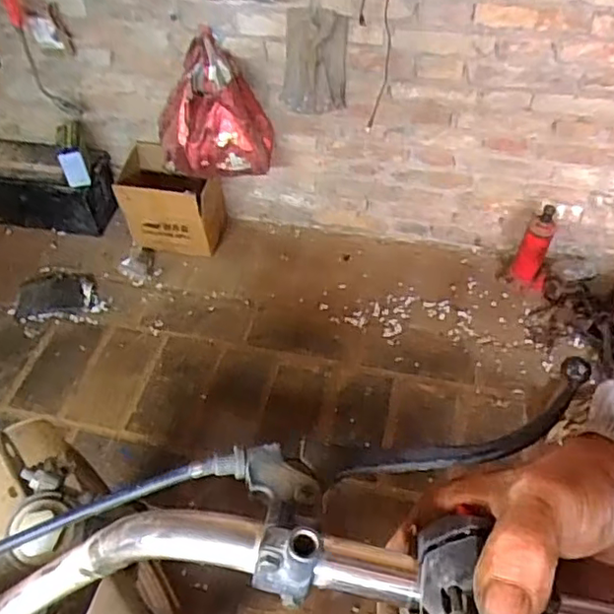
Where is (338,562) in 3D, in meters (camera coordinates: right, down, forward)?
(0.014, 0.109, 0.267)

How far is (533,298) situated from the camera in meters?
1.814

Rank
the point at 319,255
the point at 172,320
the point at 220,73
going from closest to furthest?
the point at 220,73, the point at 172,320, the point at 319,255

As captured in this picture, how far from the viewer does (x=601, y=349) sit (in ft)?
5.524

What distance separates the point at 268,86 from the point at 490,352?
0.921m

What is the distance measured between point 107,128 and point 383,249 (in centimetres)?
92.9

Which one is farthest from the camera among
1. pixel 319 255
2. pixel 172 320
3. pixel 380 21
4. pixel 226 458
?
pixel 319 255

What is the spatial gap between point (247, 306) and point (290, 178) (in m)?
0.410

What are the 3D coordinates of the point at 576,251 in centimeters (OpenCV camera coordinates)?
(80.8, -16.6, 187.1)

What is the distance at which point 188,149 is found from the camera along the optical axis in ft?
5.507

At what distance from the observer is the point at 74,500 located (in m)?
0.435

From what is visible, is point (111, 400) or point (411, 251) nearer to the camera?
point (111, 400)

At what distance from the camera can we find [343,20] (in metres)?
1.449

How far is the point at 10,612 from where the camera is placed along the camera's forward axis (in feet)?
1.246

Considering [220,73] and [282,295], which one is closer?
[220,73]

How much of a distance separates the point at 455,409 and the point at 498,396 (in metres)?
0.119

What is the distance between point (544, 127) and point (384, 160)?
42.5 cm

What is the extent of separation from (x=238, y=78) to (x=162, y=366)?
77.5 centimetres

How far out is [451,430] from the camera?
1.528 m

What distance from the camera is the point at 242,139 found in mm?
1629

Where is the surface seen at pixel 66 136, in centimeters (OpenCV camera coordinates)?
(-73.1, -51.8, 189.7)

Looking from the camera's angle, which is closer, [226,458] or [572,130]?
[226,458]

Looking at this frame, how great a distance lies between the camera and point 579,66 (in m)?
1.511
